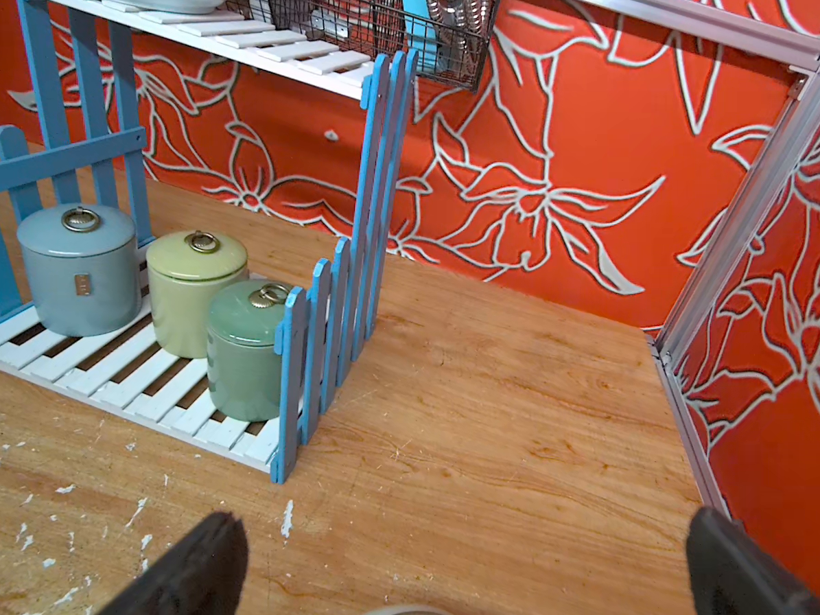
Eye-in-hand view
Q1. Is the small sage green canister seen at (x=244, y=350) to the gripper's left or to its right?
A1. left

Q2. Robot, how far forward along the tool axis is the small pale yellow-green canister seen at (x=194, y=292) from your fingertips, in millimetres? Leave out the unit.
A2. 277

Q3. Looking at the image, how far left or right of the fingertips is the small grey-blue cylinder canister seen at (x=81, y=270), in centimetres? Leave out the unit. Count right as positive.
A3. -31.6

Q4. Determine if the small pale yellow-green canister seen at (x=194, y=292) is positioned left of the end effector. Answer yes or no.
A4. Yes

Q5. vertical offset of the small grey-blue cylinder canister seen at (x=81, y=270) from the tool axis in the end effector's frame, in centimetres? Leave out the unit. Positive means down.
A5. 7.9

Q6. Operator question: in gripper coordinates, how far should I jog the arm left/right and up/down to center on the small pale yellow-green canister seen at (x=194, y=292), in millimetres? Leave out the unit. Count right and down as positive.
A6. (-228, 99)

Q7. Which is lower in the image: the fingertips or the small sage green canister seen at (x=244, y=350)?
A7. The fingertips

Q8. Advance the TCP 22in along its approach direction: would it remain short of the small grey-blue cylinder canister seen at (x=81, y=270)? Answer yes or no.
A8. No

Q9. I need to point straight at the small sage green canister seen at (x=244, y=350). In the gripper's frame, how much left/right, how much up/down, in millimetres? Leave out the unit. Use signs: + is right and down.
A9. (-166, 116)

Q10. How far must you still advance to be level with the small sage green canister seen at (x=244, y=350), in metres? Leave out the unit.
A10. 0.223

